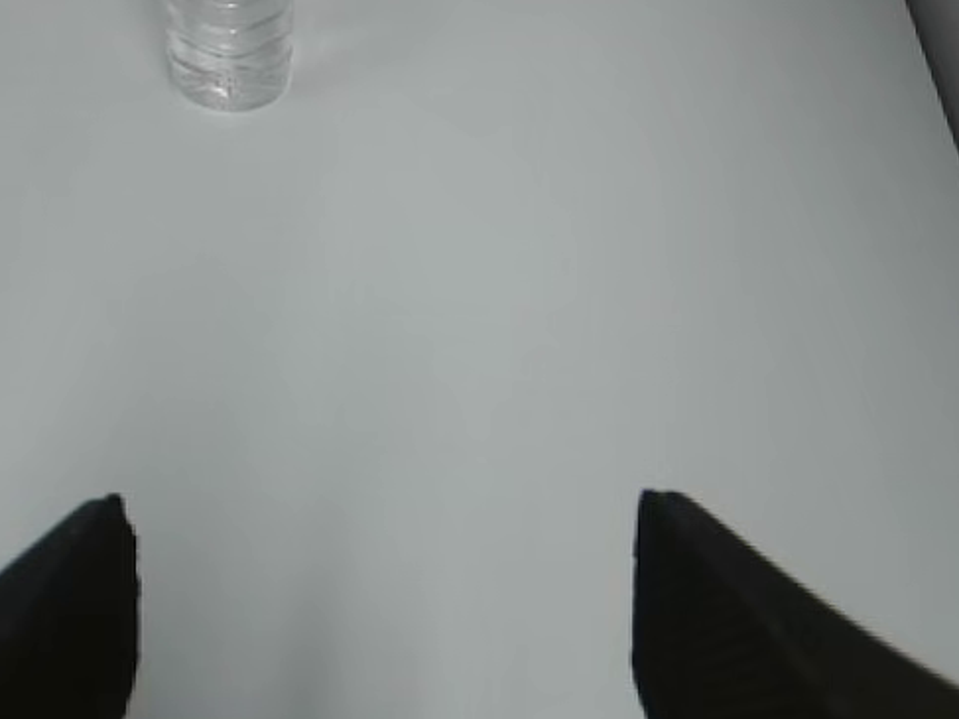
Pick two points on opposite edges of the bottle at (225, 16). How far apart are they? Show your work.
Real size ≈ 5.8 cm
Endpoints: (166, 16), (292, 16)
Size in the image = 292 - 166 = 126 px
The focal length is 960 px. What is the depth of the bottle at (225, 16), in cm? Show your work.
Depth = focal length * real size / size in the image = 960 * 5.8 / 126 = 44.2 cm
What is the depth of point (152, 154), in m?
0.46
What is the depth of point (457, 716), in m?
0.33
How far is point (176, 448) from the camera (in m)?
0.37
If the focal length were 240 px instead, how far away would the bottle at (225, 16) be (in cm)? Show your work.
Depth = focal length * real size / size in the image = 240 * 5.8 / 126 = 11.0 cm
